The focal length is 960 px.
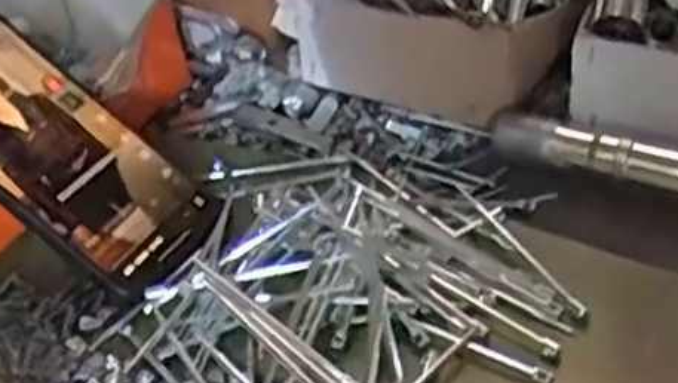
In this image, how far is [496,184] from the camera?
48.4 cm

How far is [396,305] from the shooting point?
407 mm

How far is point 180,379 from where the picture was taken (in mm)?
392

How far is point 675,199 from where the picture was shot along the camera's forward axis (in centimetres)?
44.8

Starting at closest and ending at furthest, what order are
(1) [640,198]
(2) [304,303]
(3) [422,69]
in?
(2) [304,303]
(1) [640,198]
(3) [422,69]

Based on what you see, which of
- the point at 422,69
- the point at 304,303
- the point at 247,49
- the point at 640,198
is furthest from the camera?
the point at 247,49

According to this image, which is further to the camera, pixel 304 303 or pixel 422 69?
pixel 422 69

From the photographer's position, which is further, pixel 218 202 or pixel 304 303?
pixel 218 202

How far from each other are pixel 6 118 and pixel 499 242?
9.26 inches

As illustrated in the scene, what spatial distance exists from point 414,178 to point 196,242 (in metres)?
0.116

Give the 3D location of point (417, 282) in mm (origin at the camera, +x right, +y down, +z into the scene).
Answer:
(34, 39, 416)

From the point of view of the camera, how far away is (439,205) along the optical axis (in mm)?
461

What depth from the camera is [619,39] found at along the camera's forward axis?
46.1cm

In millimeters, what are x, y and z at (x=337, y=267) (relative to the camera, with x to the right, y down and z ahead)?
(-1, 32, 411)

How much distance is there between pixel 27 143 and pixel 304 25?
165 mm

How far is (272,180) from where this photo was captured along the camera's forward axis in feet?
1.582

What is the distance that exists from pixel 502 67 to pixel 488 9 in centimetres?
3.1

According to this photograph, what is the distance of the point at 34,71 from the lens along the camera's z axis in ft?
1.520

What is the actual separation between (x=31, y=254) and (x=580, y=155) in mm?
270

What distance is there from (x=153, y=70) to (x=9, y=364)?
196mm

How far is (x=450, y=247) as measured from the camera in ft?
1.396

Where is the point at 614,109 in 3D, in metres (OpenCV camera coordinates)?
(0.137, -0.041, 0.482)

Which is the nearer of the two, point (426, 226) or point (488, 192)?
point (426, 226)
